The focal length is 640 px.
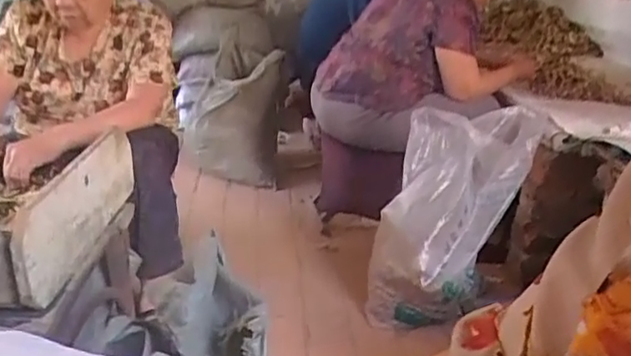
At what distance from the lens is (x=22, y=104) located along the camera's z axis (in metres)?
1.49

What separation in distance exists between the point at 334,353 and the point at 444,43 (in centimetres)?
99.6

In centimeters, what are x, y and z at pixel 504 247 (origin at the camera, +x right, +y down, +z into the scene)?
(52.5, 19.4, 177.0)

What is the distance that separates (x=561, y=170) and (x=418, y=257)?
46.1 cm

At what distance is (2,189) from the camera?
3.942 ft

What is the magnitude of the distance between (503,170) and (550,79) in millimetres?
685

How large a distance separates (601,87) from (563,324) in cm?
207.4

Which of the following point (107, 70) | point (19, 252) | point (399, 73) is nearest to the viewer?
point (19, 252)

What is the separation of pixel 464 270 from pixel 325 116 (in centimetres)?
64.2

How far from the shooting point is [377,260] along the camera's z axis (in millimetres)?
1629

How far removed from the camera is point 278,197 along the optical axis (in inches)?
95.48

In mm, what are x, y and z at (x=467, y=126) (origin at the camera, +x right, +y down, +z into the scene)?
(383, -129, 1599)

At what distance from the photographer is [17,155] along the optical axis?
1.15 meters

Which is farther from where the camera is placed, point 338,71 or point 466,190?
point 338,71

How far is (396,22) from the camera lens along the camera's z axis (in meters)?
2.03

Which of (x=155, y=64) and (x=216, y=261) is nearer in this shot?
(x=216, y=261)

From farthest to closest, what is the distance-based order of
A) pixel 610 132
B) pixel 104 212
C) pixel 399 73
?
pixel 399 73
pixel 610 132
pixel 104 212

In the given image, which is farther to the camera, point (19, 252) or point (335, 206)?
point (335, 206)

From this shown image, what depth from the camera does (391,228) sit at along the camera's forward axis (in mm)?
1559

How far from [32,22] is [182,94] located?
1.43 meters

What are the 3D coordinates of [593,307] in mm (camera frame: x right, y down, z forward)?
(101, 47, 231)

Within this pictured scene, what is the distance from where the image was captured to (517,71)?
2.11m

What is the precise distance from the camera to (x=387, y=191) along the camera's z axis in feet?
7.21
